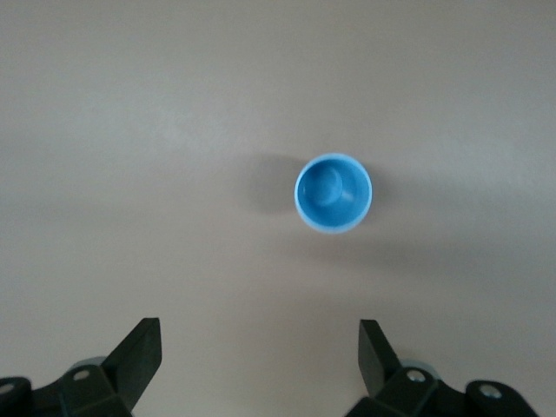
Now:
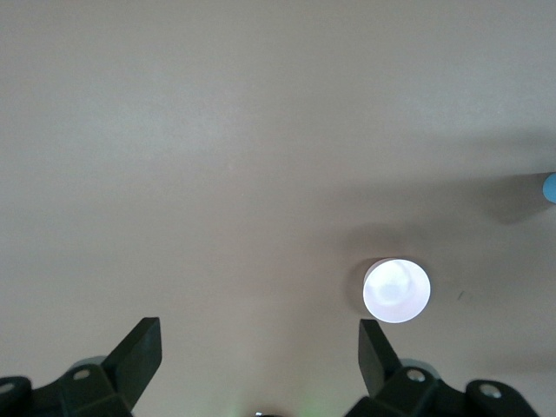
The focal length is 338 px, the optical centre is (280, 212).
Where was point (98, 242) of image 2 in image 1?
[64, 317]
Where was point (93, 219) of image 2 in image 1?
[62, 288]
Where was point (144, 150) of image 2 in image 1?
[140, 219]
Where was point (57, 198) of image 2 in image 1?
[22, 256]
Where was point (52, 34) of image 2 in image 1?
[50, 58]
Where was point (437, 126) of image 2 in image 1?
[506, 253]
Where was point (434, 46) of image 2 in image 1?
[522, 158]
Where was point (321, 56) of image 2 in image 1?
[381, 144]
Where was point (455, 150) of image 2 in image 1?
[522, 285]
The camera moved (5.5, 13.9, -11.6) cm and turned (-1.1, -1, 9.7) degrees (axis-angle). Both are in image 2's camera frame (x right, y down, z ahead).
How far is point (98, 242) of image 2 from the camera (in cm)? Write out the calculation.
Same point in image 1: (64, 317)
Lens distortion: small
With the camera's turn undone = (64, 317) rotated by (1.1, 1, -9.7) degrees = (93, 343)
Disparity in y = 343 - 242 = 101 px
Pixels from centre = 343 - 212 = 131 px
Depth = (focal length * move down - pixels from centre * move ahead) / disparity = (338 * 13.9 - 131 * (-11.6)) / 101 = (4698.2 - (-1519.6)) / 101 = 6217.8 / 101 = 61.6 cm
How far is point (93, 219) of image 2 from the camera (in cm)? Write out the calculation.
Same point in image 1: (62, 288)
Lens distortion: small
With the camera's turn undone = (62, 288) rotated by (1.1, 1, -9.7) degrees = (86, 315)
Disparity in y = 315 - 219 = 96 px
Pixels from centre = 315 - 212 = 103 px
Depth = (focal length * move down - pixels from centre * move ahead) / disparity = (338 * 13.9 - 103 * (-11.6)) / 96 = (4698.2 - (-1194.8)) / 96 = 5893 / 96 = 61.4 cm
